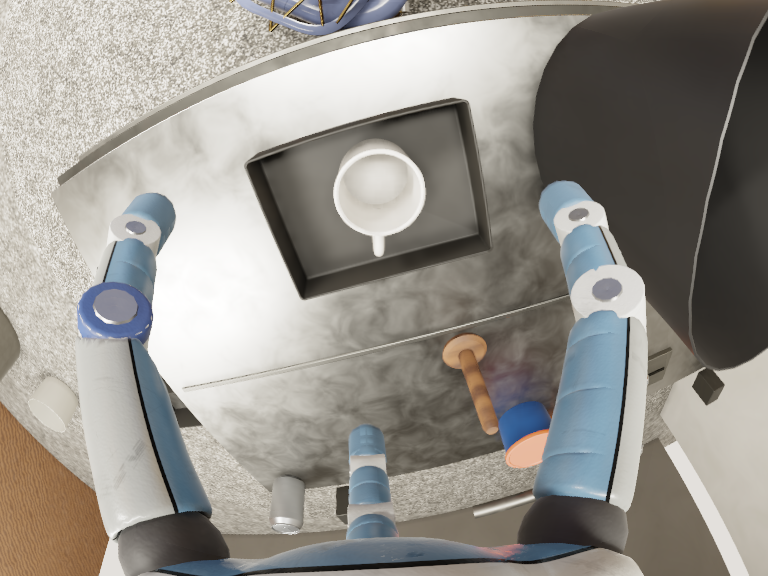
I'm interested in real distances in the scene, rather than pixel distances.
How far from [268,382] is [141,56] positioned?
1.127 meters

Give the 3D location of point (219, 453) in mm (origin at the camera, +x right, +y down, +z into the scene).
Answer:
(-1009, 1015, 1916)

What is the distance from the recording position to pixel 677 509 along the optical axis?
1.816 m

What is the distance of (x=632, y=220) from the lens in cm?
23.3

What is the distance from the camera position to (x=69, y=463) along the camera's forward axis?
2.105 meters

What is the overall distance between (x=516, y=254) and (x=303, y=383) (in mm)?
391

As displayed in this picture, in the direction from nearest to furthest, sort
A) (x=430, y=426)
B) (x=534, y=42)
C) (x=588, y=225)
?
(x=588, y=225) < (x=534, y=42) < (x=430, y=426)

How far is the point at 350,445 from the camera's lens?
168mm

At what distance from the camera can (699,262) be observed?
372 mm

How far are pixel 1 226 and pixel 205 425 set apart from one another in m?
1.639

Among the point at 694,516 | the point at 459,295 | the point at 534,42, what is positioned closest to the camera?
the point at 534,42

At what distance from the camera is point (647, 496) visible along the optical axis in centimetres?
203.2

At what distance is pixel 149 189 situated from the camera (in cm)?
38.9

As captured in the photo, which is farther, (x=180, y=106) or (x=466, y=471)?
(x=466, y=471)

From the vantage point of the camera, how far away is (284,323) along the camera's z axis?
0.513m

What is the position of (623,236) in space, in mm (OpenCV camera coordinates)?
(201, -43, 257)

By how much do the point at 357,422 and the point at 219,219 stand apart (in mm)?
433

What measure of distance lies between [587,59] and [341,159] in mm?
285

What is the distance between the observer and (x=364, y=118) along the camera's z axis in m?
0.367

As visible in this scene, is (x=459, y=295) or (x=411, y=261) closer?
(x=411, y=261)

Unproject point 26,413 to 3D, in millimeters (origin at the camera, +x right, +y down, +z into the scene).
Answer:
(-2820, 990, 1748)

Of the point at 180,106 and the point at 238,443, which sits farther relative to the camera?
the point at 238,443

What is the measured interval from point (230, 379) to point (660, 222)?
608mm
